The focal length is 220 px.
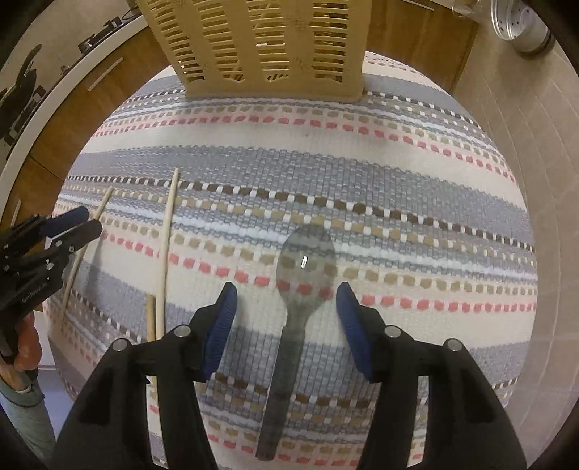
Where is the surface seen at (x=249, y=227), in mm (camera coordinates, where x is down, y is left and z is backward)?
(-5, 25, -142)

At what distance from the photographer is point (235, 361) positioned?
0.119 metres

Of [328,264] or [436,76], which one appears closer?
[328,264]

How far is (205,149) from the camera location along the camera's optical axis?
6.52 inches

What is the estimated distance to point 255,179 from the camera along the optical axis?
0.152 meters

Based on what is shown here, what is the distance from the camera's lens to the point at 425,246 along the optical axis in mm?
128

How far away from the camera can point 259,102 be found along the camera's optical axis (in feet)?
0.576

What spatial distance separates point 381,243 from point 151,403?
0.682 feet

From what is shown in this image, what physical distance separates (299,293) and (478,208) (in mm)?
158

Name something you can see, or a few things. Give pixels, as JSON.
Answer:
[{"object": "clear grey plastic spoon", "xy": [299, 290]}]

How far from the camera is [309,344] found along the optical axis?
0.391ft

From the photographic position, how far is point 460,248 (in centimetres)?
12.4

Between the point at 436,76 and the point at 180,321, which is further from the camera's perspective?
the point at 436,76

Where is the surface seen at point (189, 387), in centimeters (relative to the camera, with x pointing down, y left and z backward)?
(4.7, 3.0, -5.2)

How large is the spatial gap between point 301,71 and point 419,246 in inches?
6.29

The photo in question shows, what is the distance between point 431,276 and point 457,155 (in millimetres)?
113

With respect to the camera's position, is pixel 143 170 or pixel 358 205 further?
pixel 143 170

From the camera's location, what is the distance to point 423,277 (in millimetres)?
123
